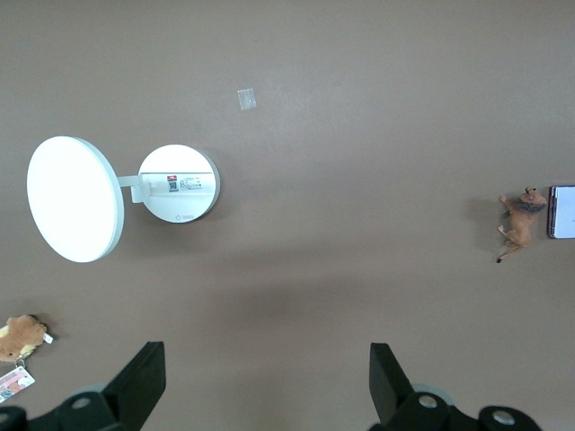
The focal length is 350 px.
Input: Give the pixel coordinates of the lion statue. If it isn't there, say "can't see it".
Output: [519, 221]
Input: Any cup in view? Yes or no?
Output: No
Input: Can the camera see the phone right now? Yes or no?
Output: Yes
